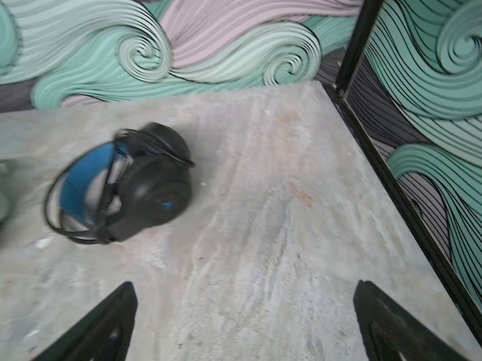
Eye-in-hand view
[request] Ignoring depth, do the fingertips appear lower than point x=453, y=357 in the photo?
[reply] Nope.
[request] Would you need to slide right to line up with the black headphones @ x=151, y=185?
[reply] Nope.
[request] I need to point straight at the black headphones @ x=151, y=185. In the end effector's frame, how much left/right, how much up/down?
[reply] Left: 11.7 cm, then down: 6.1 cm.
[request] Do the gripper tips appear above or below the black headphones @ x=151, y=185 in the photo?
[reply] Below.
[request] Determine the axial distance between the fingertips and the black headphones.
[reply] About 18.4 cm.
